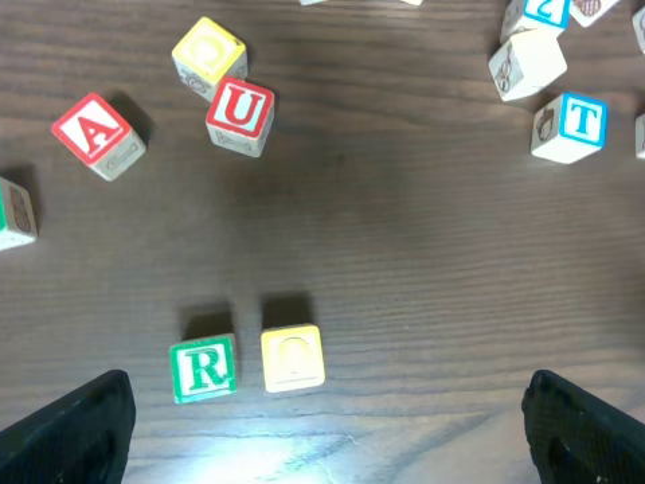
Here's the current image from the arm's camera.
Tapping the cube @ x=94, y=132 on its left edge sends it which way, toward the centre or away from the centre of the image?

toward the centre

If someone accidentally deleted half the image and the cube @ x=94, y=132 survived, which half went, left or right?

right

